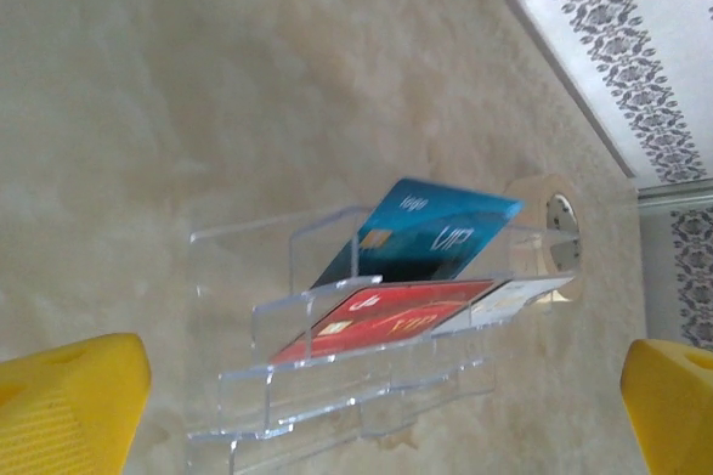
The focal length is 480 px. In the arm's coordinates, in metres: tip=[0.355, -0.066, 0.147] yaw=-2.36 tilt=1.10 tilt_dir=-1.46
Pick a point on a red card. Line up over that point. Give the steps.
Red card: at (384, 314)
Where the gripper would land: (106, 350)
Offset right in the picture ≈ 0.063 m
Offset up in the picture ≈ 0.014 m
Picture right, in the arm's axes = (cos(yaw), sin(yaw)) = (cos(-2.36), sin(-2.36)) = (-0.710, -0.704)
Picture up, in the arm's axes = (-sin(yaw), cos(yaw)) = (0.704, -0.710)
Move = offset right × picture right + offset up × picture up = 0.063 × (-0.710, -0.704) + 0.014 × (0.704, -0.710) = (-0.035, -0.054) m
Goal = tip + move = (0.355, -0.066) + (-0.035, -0.054) = (0.320, -0.120) m
Distance to move = √((-0.035)² + (-0.054)²) = 0.064 m
Lined up already (within 0.02 m)? 0.064 ≥ 0.02, so no
